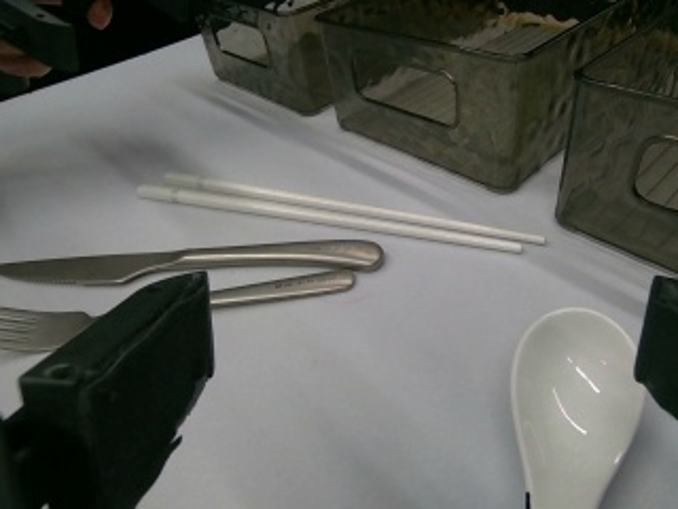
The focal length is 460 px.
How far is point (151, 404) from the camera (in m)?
0.064
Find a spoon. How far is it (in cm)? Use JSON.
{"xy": [575, 408], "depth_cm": 15.3}
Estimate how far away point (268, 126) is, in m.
0.357
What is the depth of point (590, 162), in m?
0.202
